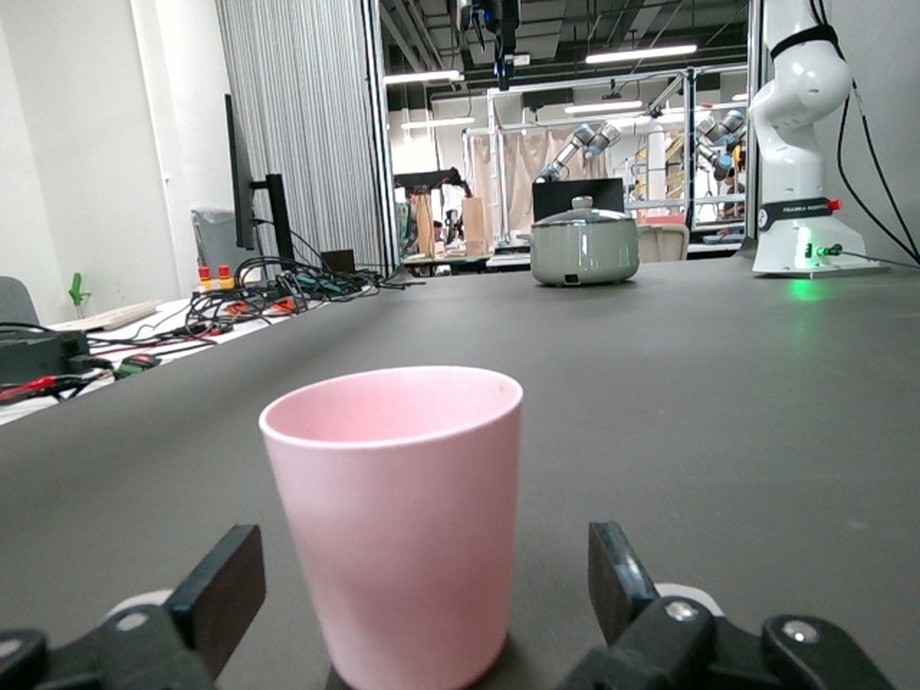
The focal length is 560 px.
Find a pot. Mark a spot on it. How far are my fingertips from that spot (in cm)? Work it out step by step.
Where the fingertips would meet: pixel (429, 561), depth ≈ 16.4 cm
Pot: pixel (585, 245), depth ≈ 118.5 cm
Forward = object depth − fingertip depth = 118.5 − 16.4 = 102.1 cm
Right of the fingertips ≈ 26.8 cm
Down from the fingertips ≈ -28.8 cm
Distance = √(forward² + right² + down²) = √(102.1² + 26.8² + (-28.8)²) = 109.4 cm
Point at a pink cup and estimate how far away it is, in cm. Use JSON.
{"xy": [394, 460], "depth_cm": 12.7}
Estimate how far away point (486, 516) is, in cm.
14.4
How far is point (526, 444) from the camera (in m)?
0.336
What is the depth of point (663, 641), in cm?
9.9
